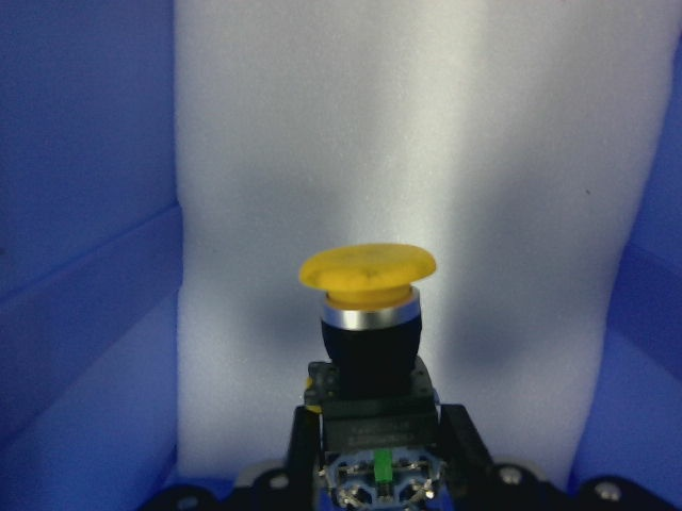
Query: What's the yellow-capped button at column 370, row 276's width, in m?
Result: 0.038
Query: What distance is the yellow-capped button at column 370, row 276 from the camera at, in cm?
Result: 14.3
